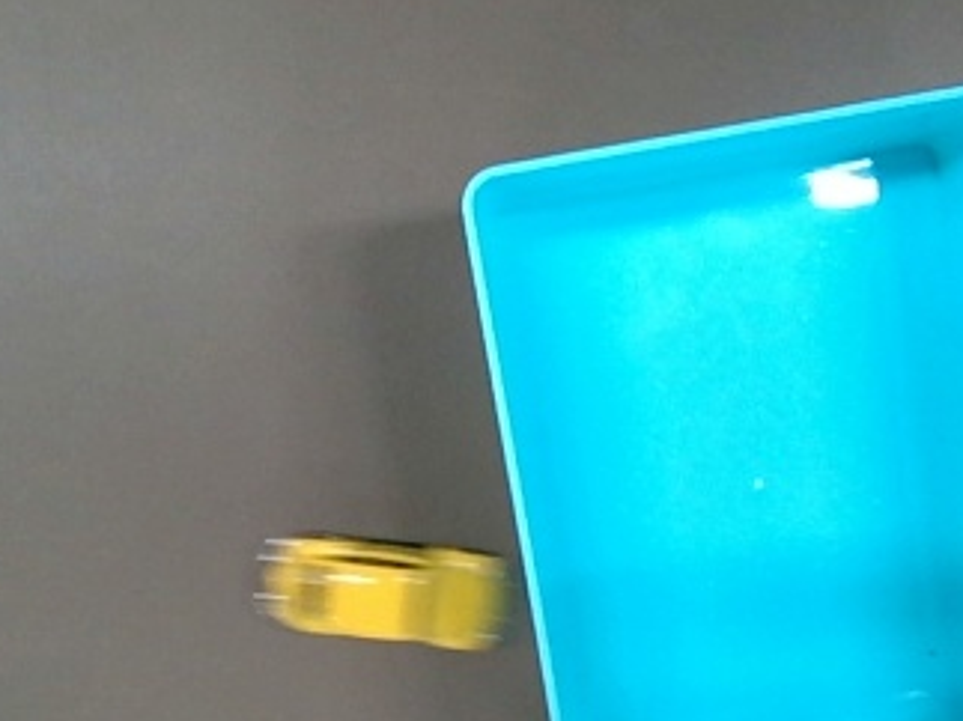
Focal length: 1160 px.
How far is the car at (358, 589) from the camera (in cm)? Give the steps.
Real size: about 11.8 cm
Edge pixels: (261, 579), (504, 604)
Apparent size = sqrt((504 - 261)^2 + (604 - 579)^2) = 244 px
Distance = focal length * real size / apparent size = 1160 * 11.8 / 244 = 56.1 cm
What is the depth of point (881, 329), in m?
0.552
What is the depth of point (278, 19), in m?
0.529
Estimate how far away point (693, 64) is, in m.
0.537
